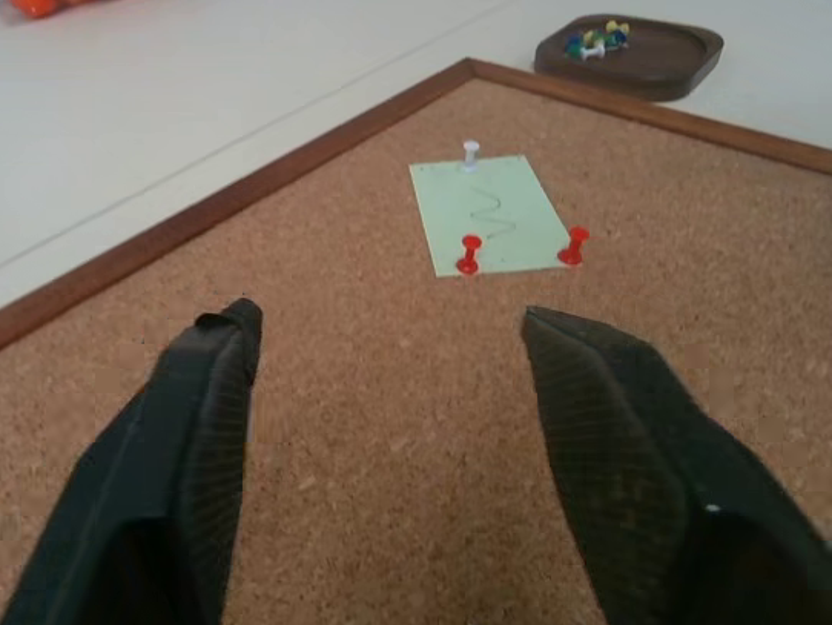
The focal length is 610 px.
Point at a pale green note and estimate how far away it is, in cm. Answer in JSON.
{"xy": [499, 201], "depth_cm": 23.6}
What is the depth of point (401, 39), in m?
0.418
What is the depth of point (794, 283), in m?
0.189
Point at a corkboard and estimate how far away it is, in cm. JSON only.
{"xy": [404, 515], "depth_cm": 14.1}
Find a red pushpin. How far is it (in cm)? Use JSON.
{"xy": [468, 266], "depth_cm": 20.6}
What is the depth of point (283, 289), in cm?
20.5
